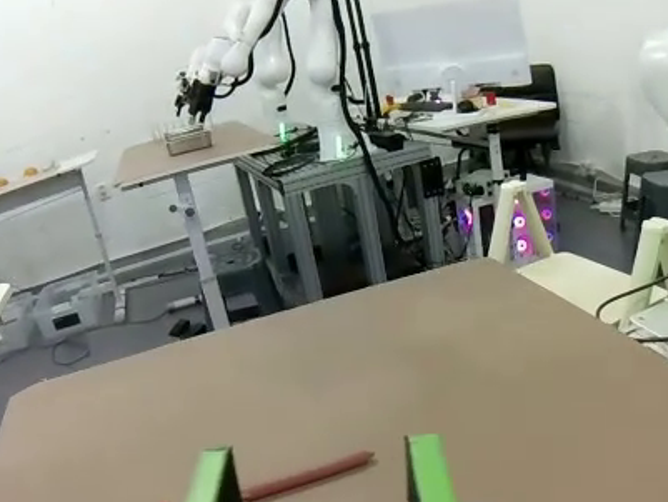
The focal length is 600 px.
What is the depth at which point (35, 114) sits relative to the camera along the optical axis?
3.535m

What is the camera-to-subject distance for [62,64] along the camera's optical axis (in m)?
3.517

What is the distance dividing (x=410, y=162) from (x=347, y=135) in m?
0.271

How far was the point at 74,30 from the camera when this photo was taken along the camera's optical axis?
11.460 feet

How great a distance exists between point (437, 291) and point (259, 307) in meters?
1.897

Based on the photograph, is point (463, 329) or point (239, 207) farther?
point (239, 207)

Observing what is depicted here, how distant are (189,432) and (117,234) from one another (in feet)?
12.348

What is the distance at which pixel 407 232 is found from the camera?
2.767 m

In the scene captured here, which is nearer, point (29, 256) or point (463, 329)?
point (463, 329)

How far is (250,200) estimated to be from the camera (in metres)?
3.197

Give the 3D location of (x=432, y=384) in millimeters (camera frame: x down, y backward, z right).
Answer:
(113, -503, 84)

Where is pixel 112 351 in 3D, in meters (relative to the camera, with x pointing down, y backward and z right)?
(0.506, -2.971, -1.153)

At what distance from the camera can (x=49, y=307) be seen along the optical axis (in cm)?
327.2

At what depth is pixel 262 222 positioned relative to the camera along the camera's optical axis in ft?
10.057

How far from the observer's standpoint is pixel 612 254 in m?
3.022

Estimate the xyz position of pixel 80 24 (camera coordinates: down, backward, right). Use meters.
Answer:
(-1.497, -3.499, -1.611)

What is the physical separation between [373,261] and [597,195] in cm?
206.4

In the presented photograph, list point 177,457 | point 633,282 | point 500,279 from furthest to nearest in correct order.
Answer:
1. point 633,282
2. point 500,279
3. point 177,457

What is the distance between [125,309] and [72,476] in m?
3.211

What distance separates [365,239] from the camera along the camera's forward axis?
2.487 metres

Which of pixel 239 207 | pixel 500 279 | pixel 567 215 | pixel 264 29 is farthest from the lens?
pixel 239 207

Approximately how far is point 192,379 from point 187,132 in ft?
6.371

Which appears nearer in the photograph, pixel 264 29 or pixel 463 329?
pixel 463 329
